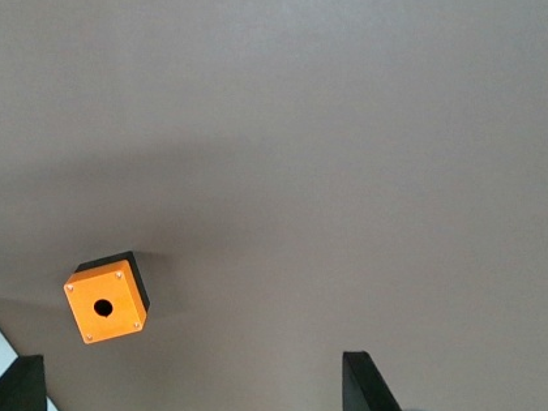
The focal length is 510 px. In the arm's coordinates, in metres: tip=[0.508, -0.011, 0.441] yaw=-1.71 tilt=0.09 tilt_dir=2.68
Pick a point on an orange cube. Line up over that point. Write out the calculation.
Orange cube: pixel (106, 305)
Going straight down, the gripper lands at: (225, 151)
Gap right in the image ≈ -0.138 m
Gap up in the image ≈ -0.170 m
Image right, in the arm's axes = (cos(yaw), sin(yaw)) = (cos(-1.71), sin(-1.71)) = (-0.139, -0.990)
Image up, in the arm's axes = (-sin(yaw), cos(yaw)) = (0.990, -0.139)
Move = gap right × image right + gap up × image up = -0.138 × (-0.139, -0.990) + (-0.170) × (0.990, -0.139) = (-0.149, 0.160) m
Target = tip + move = (0.508, -0.011) + (-0.149, 0.160) = (0.359, 0.149) m
Distance to move = √((-0.149)² + 0.160²) = 0.219 m
Lined up before moving (within 0.02 m)? 0.219 ≥ 0.02, so no
